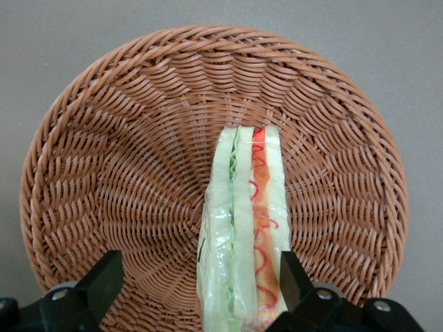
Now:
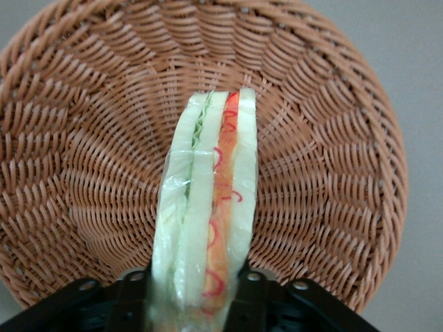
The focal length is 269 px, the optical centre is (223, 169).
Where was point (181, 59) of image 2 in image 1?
[212, 94]
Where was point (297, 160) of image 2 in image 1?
[310, 184]
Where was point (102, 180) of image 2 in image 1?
[135, 199]
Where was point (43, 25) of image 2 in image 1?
[103, 67]
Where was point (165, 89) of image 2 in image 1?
[197, 120]
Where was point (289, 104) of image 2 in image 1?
[305, 136]
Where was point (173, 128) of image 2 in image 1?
[202, 155]
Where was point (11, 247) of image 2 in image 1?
[51, 259]
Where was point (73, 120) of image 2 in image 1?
[110, 144]
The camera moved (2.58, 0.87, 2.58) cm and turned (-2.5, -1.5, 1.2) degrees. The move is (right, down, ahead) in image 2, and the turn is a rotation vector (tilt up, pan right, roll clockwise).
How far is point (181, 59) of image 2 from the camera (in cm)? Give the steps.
Same point in image 1: (212, 94)
Lens distortion: small
With the camera's turn undone = (212, 94) rotated by (2.5, 1.5, -1.2) degrees = (217, 81)
Parallax in x = 217 − 181 = 36 px
Pixels from centre = 217 − 223 = -6 px
Depth = (focal length × move right − pixels from centre × move ahead) / parallax = (269 × 2.58 − (-6) × 2.58) / 36 = (694.02 − (-15.48)) / 36 = 709.5 / 36 = 19.7 cm
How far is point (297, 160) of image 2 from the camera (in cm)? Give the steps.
Same point in image 1: (310, 184)
Lens distortion: small
With the camera's turn undone = (310, 184) rotated by (2.5, 1.5, -1.2) degrees = (318, 170)
Parallax in x = 318 − 297 = 21 px
Pixels from centre = 318 − 223 = 95 px
Depth = (focal length × move right − pixels from centre × move ahead) / parallax = (269 × 2.58 − 95 × 2.58) / 21 = (694.02 − 245.1) / 21 = 448.92 / 21 = 21.4 cm
